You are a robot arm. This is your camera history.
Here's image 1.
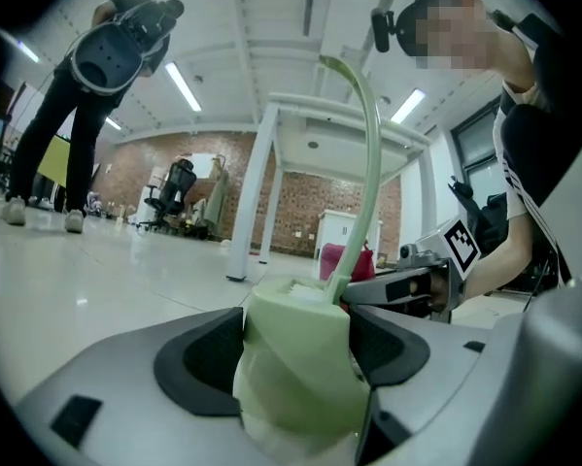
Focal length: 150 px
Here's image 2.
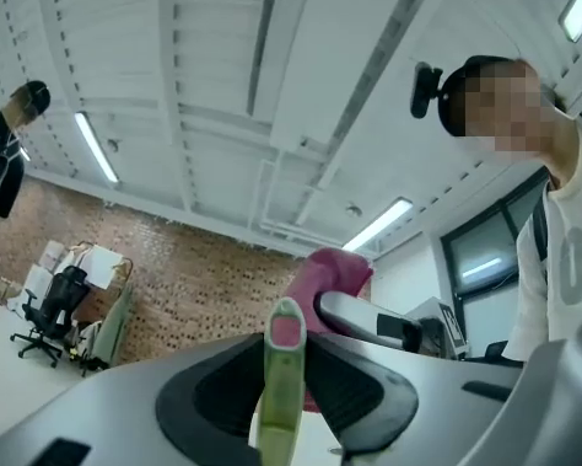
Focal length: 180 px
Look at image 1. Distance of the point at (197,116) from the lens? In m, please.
2.79 m, roughly.
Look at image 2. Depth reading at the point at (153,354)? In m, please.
The camera is 1.76 m from the point at (153,354).
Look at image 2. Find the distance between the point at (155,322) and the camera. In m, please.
About 1.97 m from the camera.
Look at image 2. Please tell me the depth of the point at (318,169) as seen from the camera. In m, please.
Somewhere near 2.14 m.
